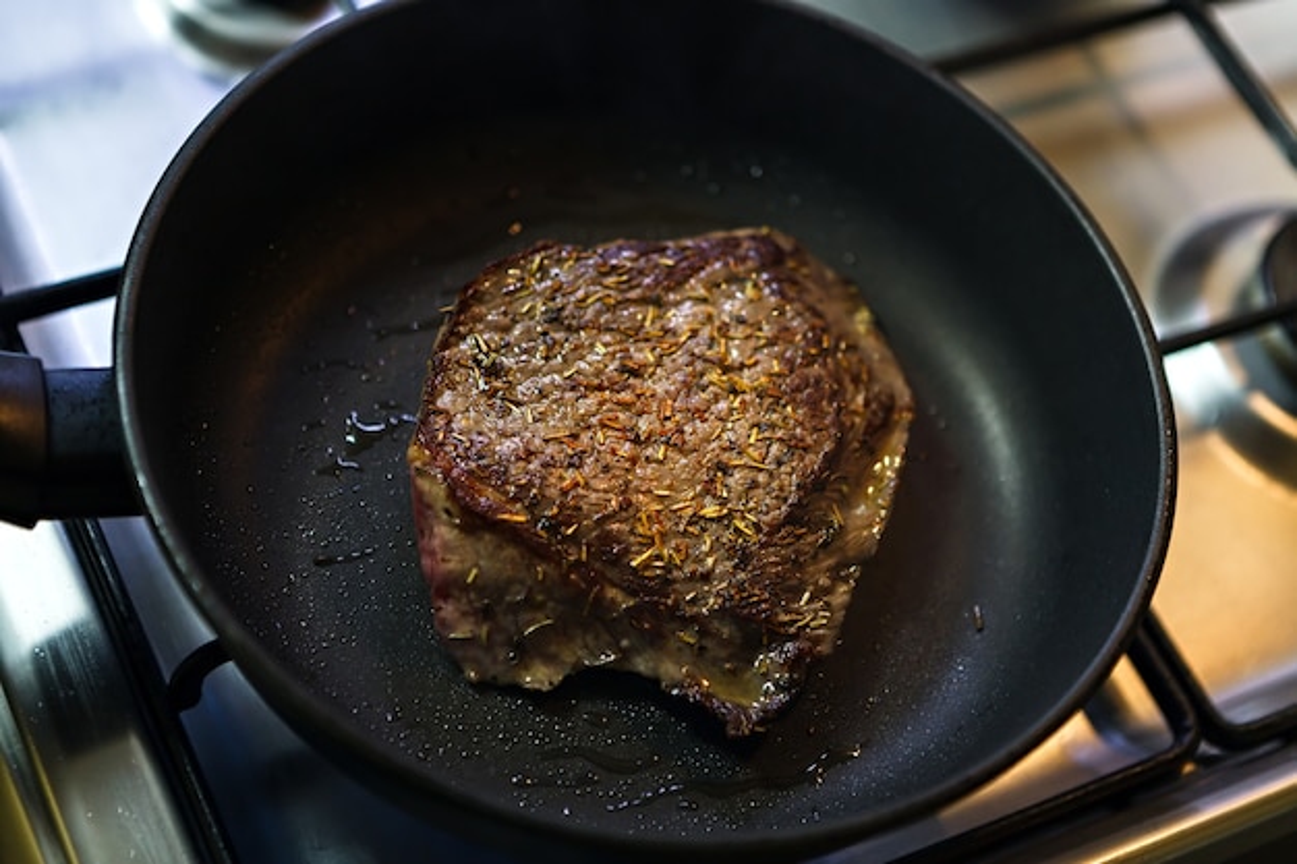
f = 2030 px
1. What does the seared steak near (657, 467) measure across? Answer in a sentence.
In reality, the seared steak near (657, 467) is 12.0 centimetres wide.
2. Find the distance between the seared steak near (657, 467) and the camera. Answer in a sentence.
From the look of it, the seared steak near (657, 467) is 47.2 centimetres from the camera.
